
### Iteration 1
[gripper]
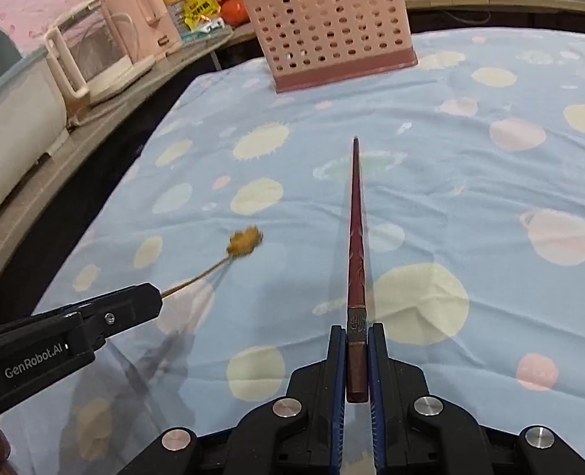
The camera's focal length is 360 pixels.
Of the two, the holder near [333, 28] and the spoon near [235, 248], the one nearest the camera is the spoon.
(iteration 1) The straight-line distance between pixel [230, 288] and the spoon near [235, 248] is 1.3 inches.
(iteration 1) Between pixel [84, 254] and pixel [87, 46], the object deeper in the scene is pixel [87, 46].

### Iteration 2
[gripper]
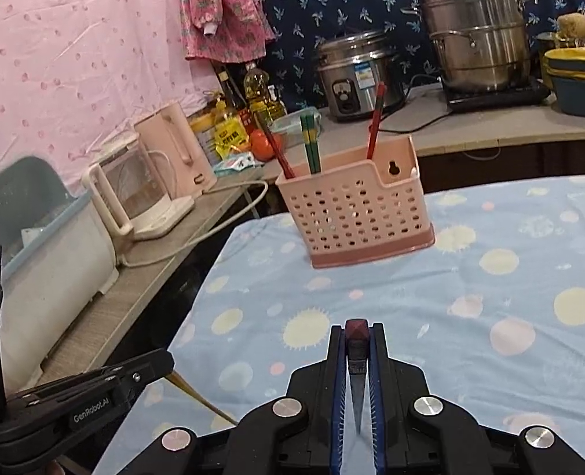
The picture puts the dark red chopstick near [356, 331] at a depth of 4.6 inches.
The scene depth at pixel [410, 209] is 17.9 inches.
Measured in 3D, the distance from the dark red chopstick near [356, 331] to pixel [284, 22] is 53.9 inches.
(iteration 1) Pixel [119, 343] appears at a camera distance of 9.3 inches.
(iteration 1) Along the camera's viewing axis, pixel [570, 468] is 1.7 inches out.
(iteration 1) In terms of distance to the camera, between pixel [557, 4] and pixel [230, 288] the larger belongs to pixel [557, 4].
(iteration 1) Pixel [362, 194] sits 9.7 inches from the camera.
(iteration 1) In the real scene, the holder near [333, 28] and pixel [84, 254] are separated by 14.8 inches, point to point.
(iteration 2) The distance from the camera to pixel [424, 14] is 30.1 inches.
